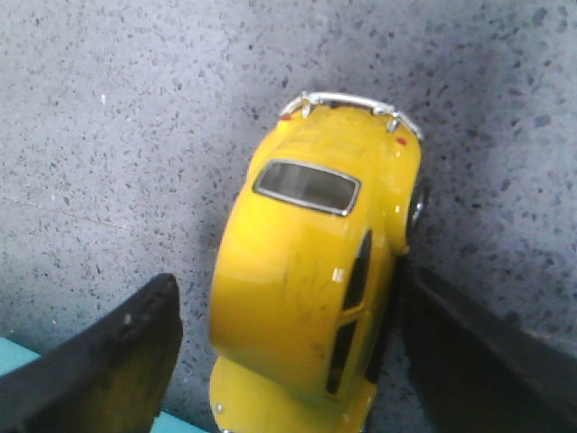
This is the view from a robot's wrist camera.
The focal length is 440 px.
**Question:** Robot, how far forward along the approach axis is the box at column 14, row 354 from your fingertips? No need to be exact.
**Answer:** 0.07 meters

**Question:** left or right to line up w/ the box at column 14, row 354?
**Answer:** left

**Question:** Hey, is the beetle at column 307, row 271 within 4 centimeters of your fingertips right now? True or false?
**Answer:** true

